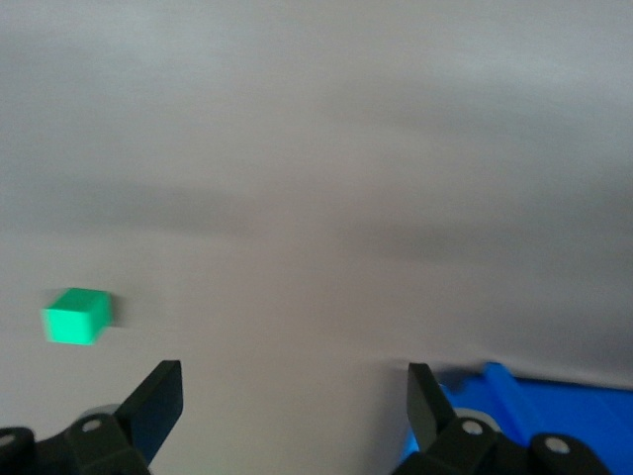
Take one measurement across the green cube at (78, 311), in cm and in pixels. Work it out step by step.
Real size ≈ 5.0 cm
Edges: (78, 288), (78, 344)
Size in the image = 344 - 288 = 56 px
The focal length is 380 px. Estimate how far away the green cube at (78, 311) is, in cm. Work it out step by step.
Depth = focal length × real size / size in the image = 380 × 5.0 / 56 = 33.9 cm
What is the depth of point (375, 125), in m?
0.283
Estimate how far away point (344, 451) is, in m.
0.425
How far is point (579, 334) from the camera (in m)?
0.356
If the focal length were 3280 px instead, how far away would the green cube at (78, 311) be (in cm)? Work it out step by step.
Depth = focal length × real size / size in the image = 3280 × 5.0 / 56 = 292.9 cm
